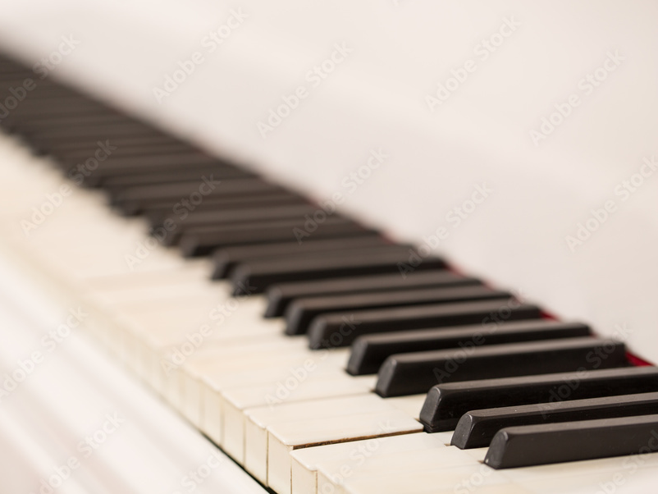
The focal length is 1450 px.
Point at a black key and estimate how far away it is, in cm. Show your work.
Pixel: (493, 362)
Edge pixels: (380, 377), (626, 349)
Apparent size = sqrt((626 - 380)^2 + (377 - 349)^2) = 248 px
Real size ≈ 6.5 cm
Depth = focal length * real size / apparent size = 1450 * 6.5 / 248 = 38.0 cm
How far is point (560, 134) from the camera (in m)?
0.438
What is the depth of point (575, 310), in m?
0.420
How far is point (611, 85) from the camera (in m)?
0.416
